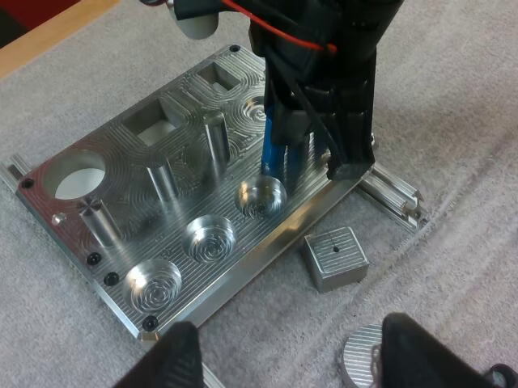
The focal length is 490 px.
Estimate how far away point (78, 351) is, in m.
0.379
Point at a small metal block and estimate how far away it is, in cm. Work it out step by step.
Pixel: (337, 260)
Edge pixels: (308, 266), (362, 249)
Span in pixels = sqrt((362 - 308)^2 + (266 - 249)^2) = 57 px
True span ≈ 4.4 cm
Depth = focal length * true span / span in pixels = 490 * 4.4 / 57 = 37.8 cm
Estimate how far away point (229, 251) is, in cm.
35.8
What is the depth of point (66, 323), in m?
0.391
